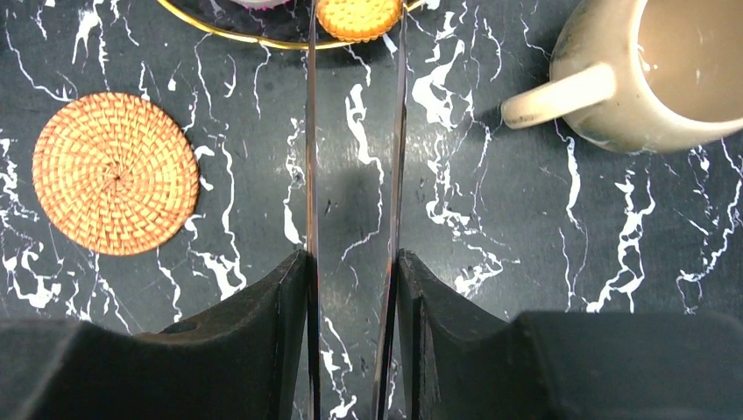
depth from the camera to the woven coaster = 0.250 meters
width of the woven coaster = 0.107 meters
